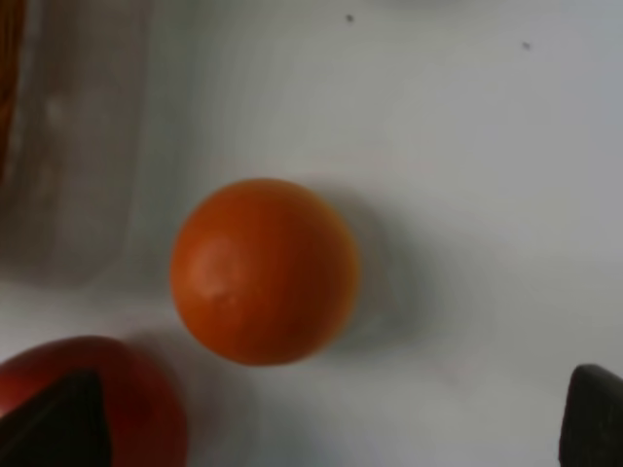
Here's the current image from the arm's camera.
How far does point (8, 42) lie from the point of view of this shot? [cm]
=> Estimated at 22.9 cm.
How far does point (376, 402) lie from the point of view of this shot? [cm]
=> Estimated at 23.9 cm.
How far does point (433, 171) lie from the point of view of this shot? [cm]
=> Estimated at 22.7 cm.
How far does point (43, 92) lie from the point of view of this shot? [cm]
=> Estimated at 24.6 cm.
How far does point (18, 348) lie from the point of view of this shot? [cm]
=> Estimated at 26.3 cm.
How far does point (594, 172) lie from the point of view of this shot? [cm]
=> Estimated at 21.6 cm.
